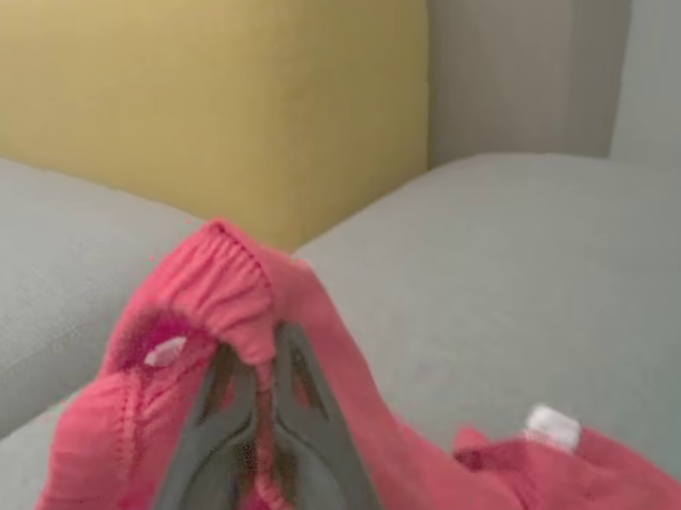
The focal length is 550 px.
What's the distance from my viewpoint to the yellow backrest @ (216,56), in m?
0.627 metres
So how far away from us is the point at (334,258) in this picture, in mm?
497 millimetres
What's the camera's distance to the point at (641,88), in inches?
31.9 inches
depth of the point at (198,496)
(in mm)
65 millimetres
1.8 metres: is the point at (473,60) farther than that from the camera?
No
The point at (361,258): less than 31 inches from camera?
Yes
